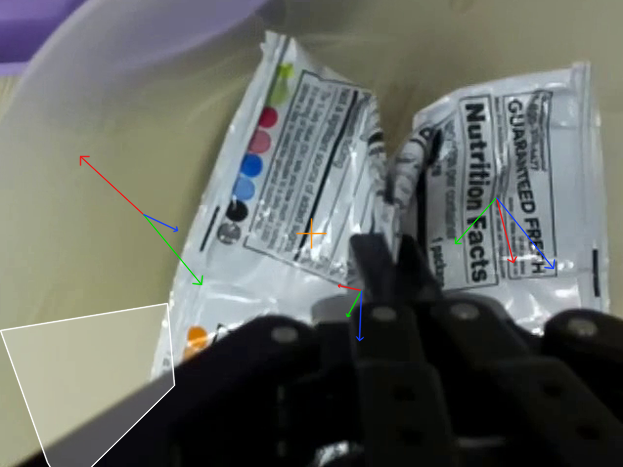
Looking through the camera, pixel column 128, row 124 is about 20.3 cm away.
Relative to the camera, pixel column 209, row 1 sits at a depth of 17.0 cm.
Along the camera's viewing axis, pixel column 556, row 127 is 17.6 cm out.
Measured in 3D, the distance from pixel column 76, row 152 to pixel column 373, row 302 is 9.5 cm.
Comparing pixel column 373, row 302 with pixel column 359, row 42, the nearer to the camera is pixel column 373, row 302.
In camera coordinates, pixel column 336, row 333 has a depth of 12.9 cm.
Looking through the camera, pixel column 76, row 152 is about 18.1 cm away.
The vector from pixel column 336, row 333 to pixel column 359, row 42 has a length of 12.2 cm.
